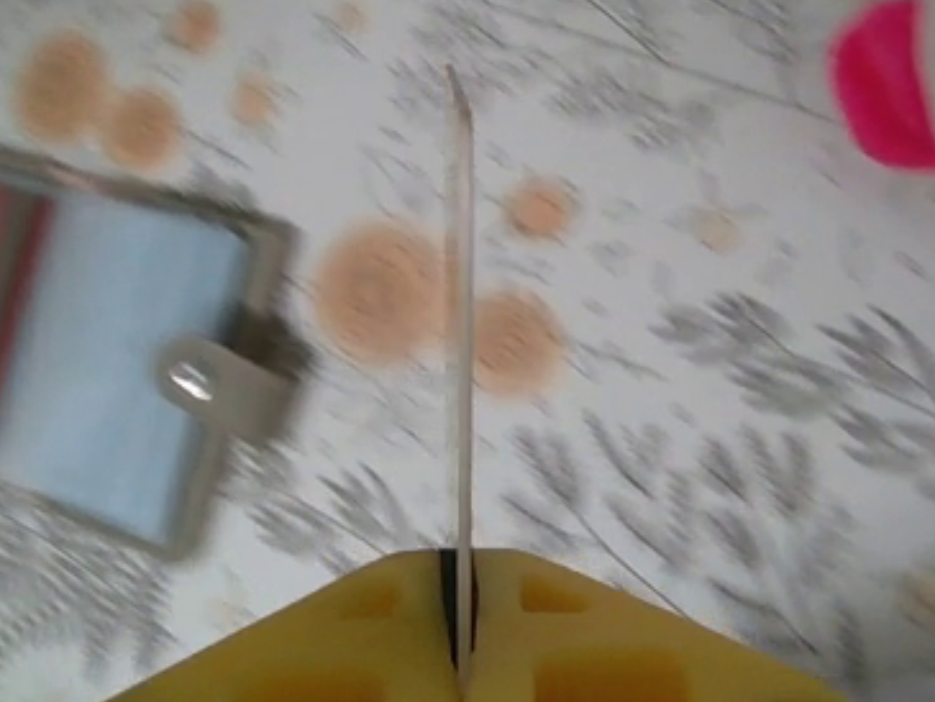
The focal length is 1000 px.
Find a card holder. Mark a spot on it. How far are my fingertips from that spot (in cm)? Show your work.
Where the fingertips would meet: at (458, 603), depth ≈ 9.3 cm
Card holder: at (75, 331), depth ≈ 31.9 cm
Forward = object depth - fingertip depth = 31.9 - 9.3 = 22.6 cm
Right of the fingertips ≈ -11.9 cm
Down from the fingertips ≈ -0.1 cm
Distance = √(forward² + right² + down²) = √(22.6² + (-11.9)² + (-0.1)²) = 25.5 cm
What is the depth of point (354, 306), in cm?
29.6
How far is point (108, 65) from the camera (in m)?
0.35
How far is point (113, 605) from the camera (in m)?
0.30
